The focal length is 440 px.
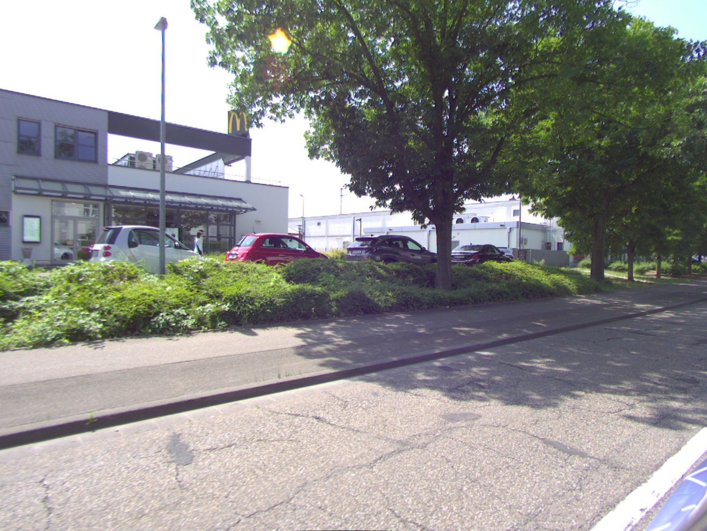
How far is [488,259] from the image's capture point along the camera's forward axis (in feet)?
62.6

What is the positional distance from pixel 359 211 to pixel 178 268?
2266 inches

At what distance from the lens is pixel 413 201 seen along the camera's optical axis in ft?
45.1

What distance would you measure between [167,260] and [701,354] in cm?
1138

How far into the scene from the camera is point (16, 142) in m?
24.5

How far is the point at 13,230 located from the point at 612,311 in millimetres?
24507

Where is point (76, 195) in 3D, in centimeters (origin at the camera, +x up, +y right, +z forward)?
(336, -1379, 2160)

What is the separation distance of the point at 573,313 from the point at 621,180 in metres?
13.5

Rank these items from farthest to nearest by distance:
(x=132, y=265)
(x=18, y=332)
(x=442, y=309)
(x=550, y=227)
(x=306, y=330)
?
(x=550, y=227) > (x=442, y=309) > (x=132, y=265) > (x=306, y=330) > (x=18, y=332)

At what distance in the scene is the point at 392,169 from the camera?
12.0 metres

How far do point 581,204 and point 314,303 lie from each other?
714 inches

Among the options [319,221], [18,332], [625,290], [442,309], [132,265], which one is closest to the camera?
[18,332]

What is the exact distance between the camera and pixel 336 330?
8216 millimetres

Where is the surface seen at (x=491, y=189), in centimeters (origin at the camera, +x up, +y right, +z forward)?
(249, 471, 1503)

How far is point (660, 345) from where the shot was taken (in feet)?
27.2

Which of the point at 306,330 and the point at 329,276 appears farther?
the point at 329,276

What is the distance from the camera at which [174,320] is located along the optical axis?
734 cm

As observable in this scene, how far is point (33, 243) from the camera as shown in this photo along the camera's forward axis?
67.0 feet

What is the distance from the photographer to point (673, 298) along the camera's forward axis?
17854 millimetres

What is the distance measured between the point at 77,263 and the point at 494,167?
12.8m

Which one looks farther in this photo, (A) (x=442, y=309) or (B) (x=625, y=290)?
(B) (x=625, y=290)

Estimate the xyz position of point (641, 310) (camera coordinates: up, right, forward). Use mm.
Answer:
(-1302, 8674, 13350)

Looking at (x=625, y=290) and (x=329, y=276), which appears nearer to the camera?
(x=329, y=276)
